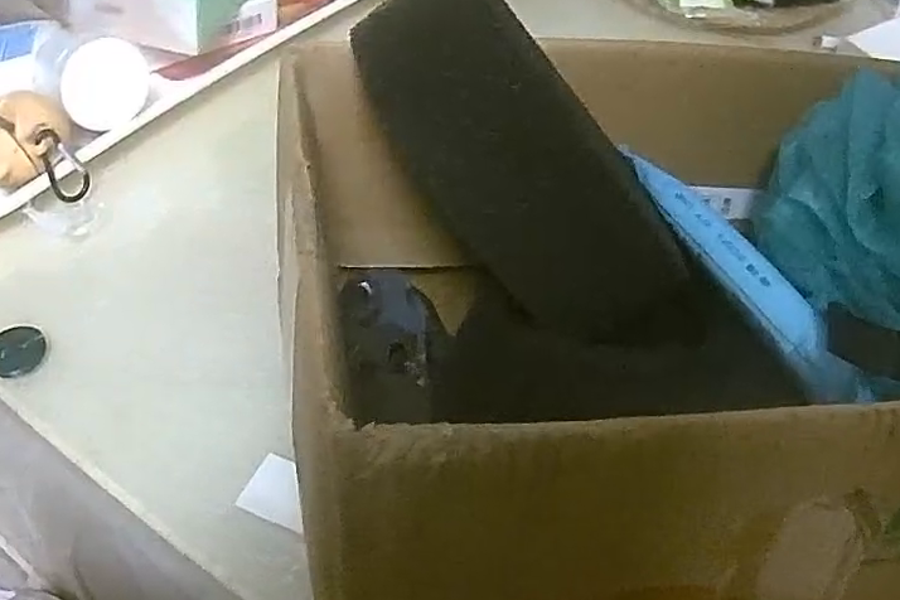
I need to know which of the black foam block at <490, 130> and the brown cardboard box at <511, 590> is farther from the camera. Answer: The black foam block.
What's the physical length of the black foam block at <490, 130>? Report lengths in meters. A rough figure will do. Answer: 0.11 metres.
